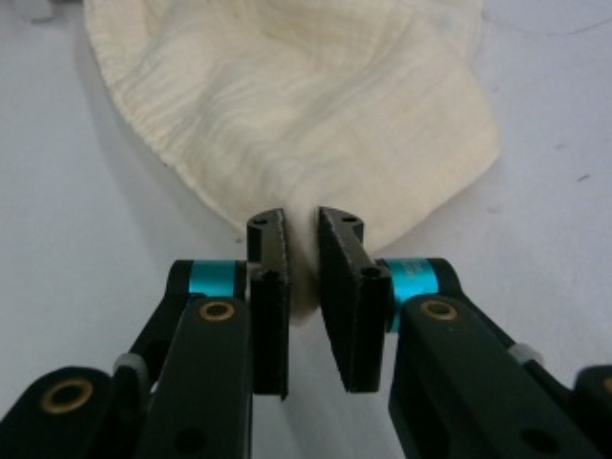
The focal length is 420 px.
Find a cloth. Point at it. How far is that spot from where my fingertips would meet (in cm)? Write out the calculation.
Where the fingertips would meet: at (290, 253), depth ~ 11.2 cm
Cloth: at (312, 106), depth ~ 15.6 cm
Ahead = object depth - fingertip depth = 15.6 - 11.2 = 4.4 cm
Right of the fingertips ~ 1.2 cm
Down from the fingertips ~ -5.3 cm
Total distance = sqrt(ahead**2 + right**2 + down**2) = sqrt(4.4**2 + 1.2**2 + (-5.3)**2) = 7.0 cm
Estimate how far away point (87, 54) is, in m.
0.222
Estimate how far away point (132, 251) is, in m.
0.148
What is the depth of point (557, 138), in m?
0.147
